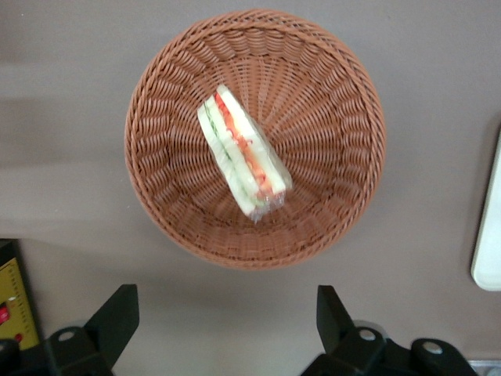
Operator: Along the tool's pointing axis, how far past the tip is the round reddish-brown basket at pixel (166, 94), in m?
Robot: approx. 0.206 m
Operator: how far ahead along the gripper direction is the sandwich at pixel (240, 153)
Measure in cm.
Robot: approx. 14.7 cm
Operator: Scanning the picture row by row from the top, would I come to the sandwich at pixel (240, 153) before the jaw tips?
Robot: yes
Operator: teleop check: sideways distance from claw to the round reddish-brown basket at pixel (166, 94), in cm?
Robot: left 8.5 cm
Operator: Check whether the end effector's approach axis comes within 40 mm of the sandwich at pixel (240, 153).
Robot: no
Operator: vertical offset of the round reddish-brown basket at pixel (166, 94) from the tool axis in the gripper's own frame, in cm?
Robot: up 13.1 cm
